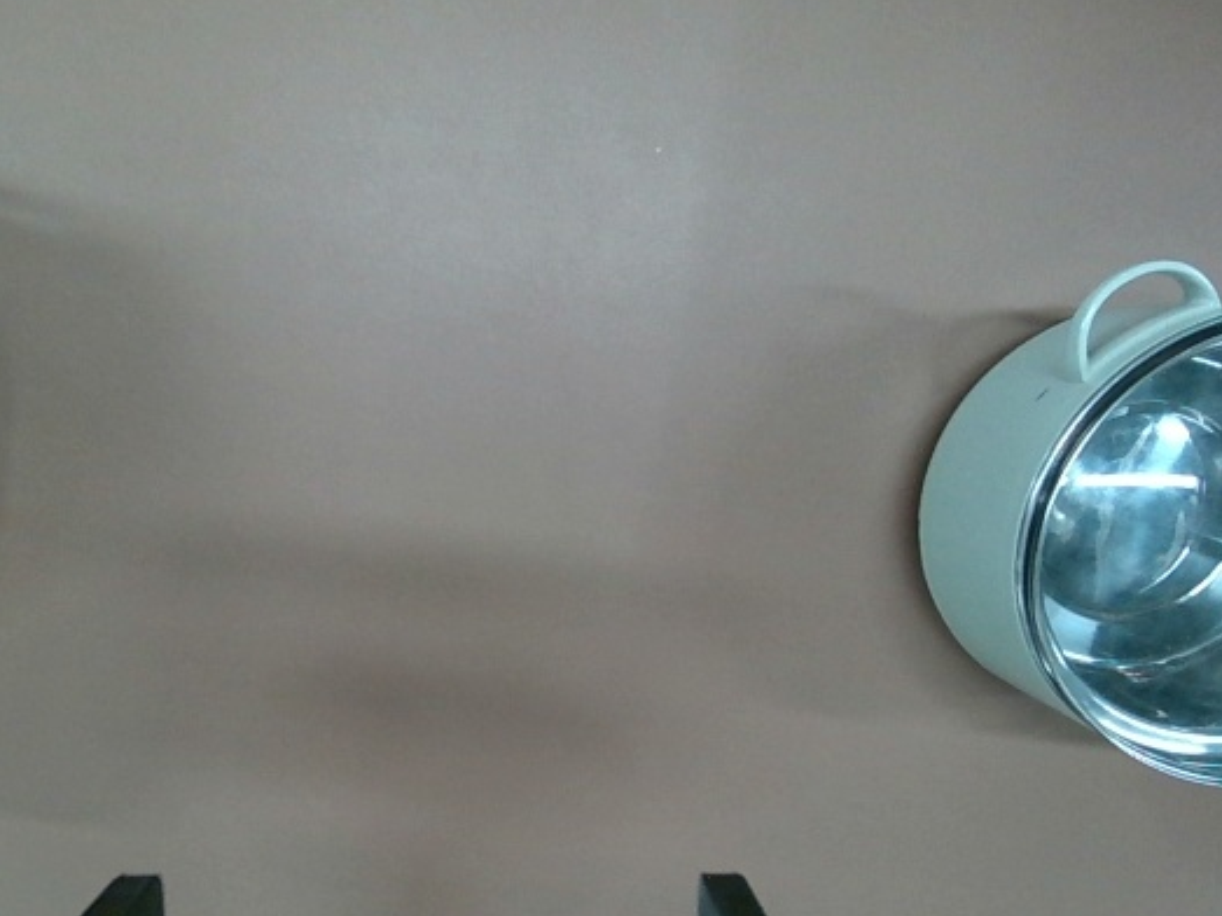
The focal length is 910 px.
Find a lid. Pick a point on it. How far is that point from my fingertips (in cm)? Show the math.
Where the fingertips would meet: at (434, 894), depth: about 16.4 cm
Lid: at (1129, 571), depth: about 55.3 cm
Ahead = object depth - fingertip depth = 55.3 - 16.4 = 38.9 cm
Right of the fingertips: about 40.4 cm
Down from the fingertips: about -5.1 cm
Total distance = sqrt(ahead^2 + right^2 + down^2) = sqrt(38.9^2 + 40.4^2 + (-5.1)^2) = 56.3 cm
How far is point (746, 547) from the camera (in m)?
0.59
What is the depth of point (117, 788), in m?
0.63
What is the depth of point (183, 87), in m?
0.53
